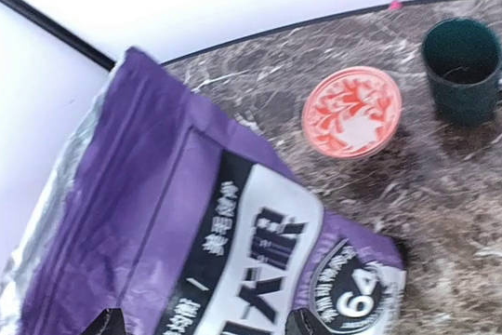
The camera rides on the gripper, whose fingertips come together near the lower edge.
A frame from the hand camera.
In which lateral direction, left or right, does the dark green mug sit relative to the gripper? Answer: Right.
How much approach distance remains between the fingertips and the bag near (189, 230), in cm? Answer: 4.5 centimetres.
Is the gripper pointing at the bag tightly enough, meaning within 2 centimetres? Answer: Yes.
Report the distance the dark green mug lies ahead of the fingertips along the gripper's heading. Give it in cm. Answer: 21.6 centimetres.
Given the gripper's current pointing direction, how far ahead of the fingertips is the red patterned dish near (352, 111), in cm? Answer: 28.8 centimetres.
